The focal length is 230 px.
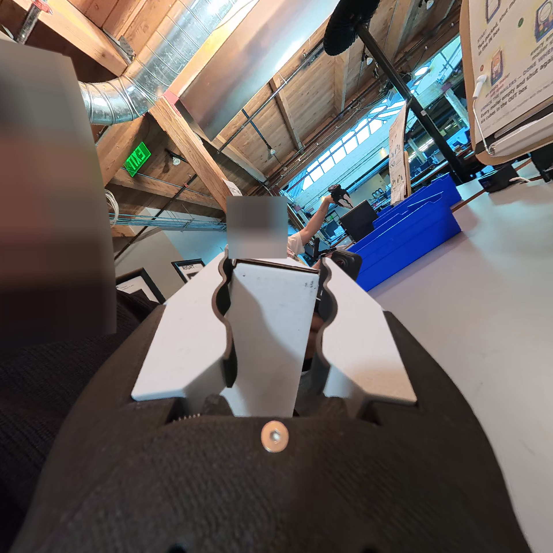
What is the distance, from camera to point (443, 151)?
1425 millimetres

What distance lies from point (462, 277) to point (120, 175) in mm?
3933

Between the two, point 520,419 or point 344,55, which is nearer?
point 520,419

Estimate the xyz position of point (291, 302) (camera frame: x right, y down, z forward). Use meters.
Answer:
(0.009, 0.015, 0.137)

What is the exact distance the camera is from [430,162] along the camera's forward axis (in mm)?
4807

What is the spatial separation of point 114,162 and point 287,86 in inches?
127.27

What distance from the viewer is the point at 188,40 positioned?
5.558ft

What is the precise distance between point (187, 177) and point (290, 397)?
16.692ft

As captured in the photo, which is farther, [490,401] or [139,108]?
[139,108]

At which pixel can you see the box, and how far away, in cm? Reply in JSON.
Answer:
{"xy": [272, 323], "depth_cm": 13.9}

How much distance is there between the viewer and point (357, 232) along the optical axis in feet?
3.972

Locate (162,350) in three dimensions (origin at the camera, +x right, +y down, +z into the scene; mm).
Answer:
(-36, 23, 73)

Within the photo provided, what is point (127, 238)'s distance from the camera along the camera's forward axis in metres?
4.479

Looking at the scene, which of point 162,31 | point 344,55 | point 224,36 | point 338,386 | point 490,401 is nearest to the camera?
point 338,386

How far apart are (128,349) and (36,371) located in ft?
0.954

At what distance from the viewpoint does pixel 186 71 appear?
2.150 metres

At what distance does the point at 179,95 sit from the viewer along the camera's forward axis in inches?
89.93

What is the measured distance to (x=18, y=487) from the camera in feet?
0.633
